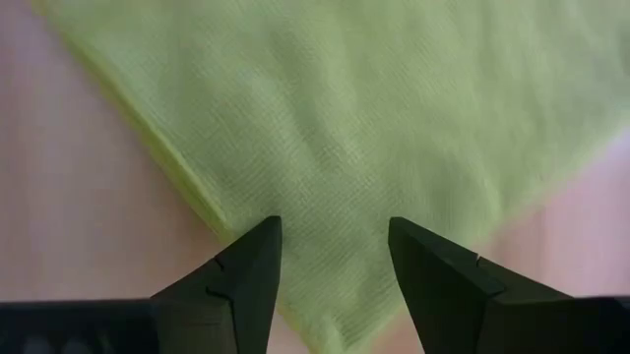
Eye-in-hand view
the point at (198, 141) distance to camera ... 11 cm
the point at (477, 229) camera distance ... 13 cm
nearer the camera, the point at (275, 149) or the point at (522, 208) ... the point at (275, 149)
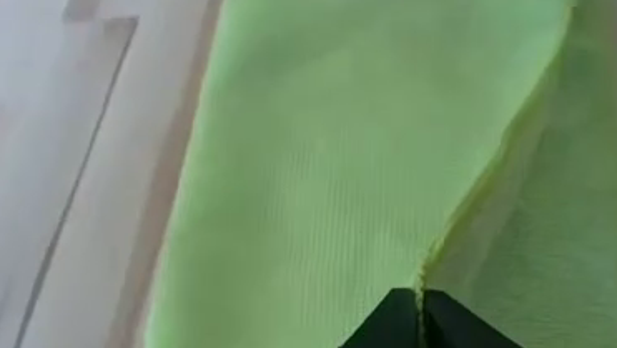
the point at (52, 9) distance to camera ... 28 cm
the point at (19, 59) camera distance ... 27 cm
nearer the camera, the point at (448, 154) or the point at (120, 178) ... the point at (448, 154)
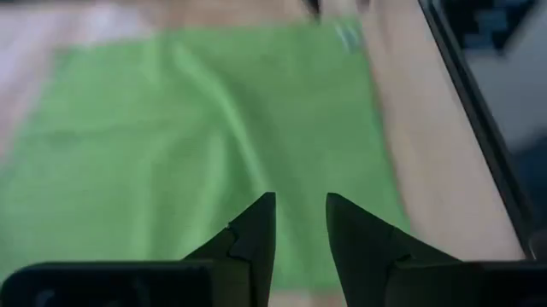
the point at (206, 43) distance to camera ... 34 cm
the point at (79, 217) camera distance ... 24 cm
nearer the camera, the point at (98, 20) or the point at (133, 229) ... the point at (133, 229)
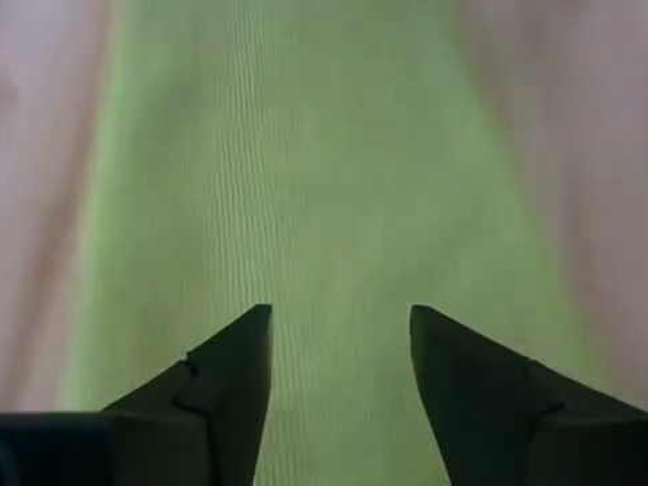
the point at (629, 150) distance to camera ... 19 cm
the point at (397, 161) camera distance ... 18 cm
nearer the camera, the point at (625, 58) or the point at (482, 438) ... the point at (482, 438)
